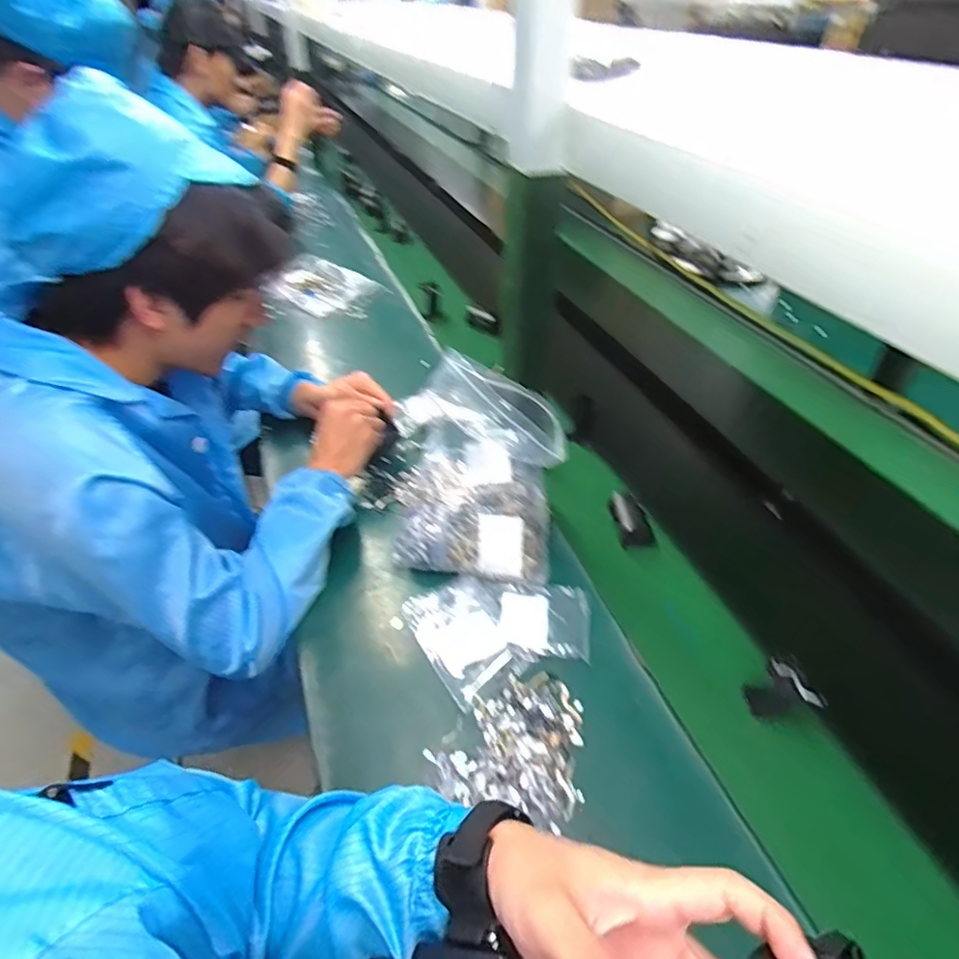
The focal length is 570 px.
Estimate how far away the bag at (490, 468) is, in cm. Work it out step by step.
Opposite edges: (461, 355), (463, 576)
Real size ≈ 25.8 cm
Size in the image = √((463 - 461)² + (576 - 355)²) = 221 px
Distance from the camera = focal length × real size / size in the image = 570 × 25.8 / 221 = 66.5 cm
